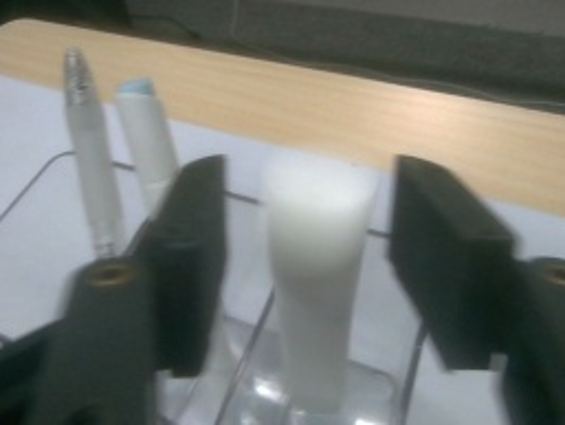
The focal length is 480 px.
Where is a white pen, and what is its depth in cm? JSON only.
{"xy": [139, 109], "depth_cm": 12.8}
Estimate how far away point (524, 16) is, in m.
1.432
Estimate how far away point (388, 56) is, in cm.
138.9
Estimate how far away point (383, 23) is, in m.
1.495
